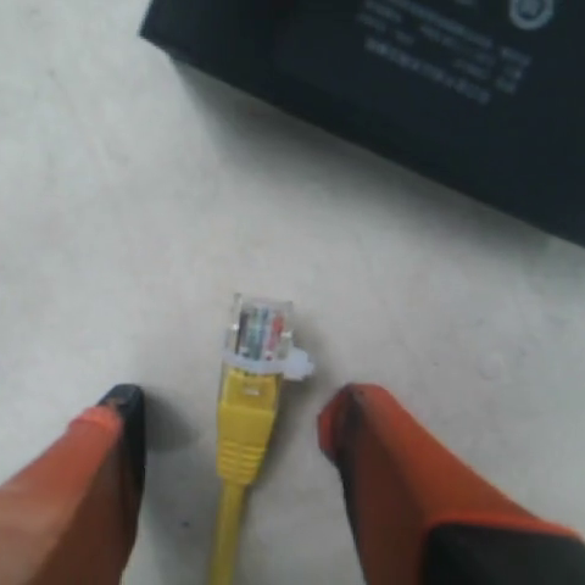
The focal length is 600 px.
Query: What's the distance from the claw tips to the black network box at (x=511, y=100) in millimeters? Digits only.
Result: 75
